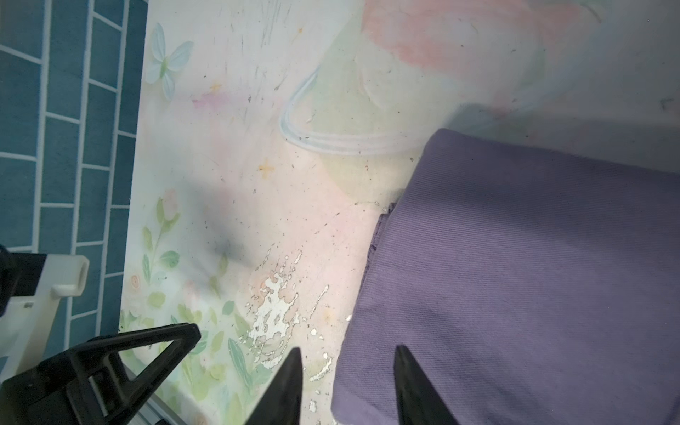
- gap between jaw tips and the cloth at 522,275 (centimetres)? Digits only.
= 12.4
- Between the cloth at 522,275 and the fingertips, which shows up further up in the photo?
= the cloth at 522,275
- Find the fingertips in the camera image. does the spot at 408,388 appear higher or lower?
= lower
